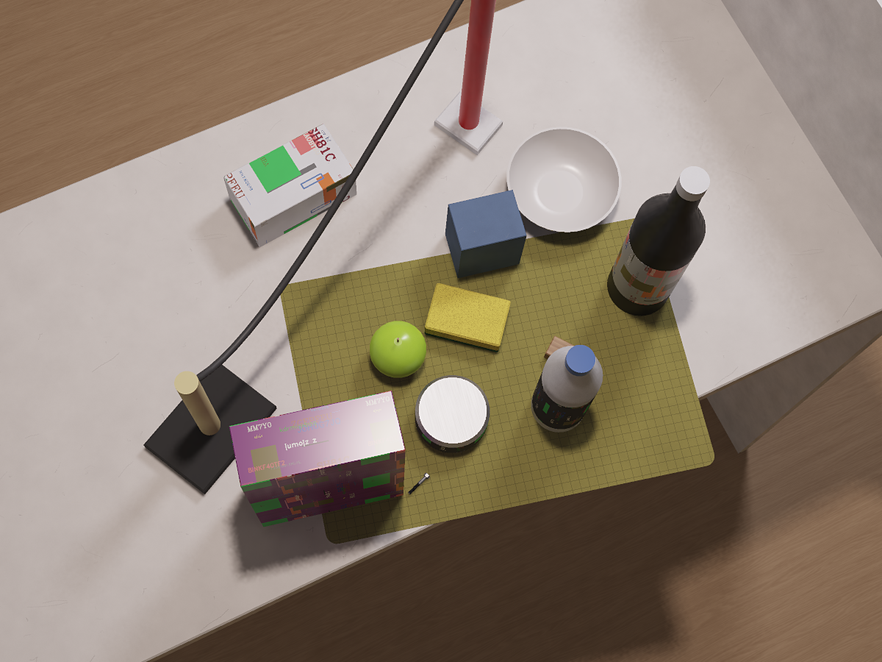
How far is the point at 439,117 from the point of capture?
5.193 ft

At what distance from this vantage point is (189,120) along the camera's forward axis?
8.145ft

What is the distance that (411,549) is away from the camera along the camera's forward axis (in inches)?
88.17

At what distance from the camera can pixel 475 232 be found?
145.4 centimetres

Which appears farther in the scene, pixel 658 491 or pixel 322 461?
pixel 658 491

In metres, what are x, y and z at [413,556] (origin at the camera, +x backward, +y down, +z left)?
(-2.236, 0.395, 0.048)

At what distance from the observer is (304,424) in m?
1.23

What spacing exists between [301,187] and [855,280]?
2.226 ft

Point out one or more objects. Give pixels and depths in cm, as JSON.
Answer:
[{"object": "box", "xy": [320, 458], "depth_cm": 122.4}, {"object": "bowl", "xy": [564, 179], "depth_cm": 157.5}]

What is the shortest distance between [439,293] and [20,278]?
1.629 feet

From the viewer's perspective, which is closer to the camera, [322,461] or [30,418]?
[322,461]

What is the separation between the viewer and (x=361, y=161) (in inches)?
51.91

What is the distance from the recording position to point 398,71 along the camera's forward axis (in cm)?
161.8

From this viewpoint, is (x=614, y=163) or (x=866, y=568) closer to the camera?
(x=614, y=163)

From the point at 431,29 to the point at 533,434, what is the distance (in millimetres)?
1316

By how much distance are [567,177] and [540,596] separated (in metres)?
0.92

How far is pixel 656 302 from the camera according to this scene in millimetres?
1487

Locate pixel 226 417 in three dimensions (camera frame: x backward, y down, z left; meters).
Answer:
(-1.454, 0.098, 0.245)
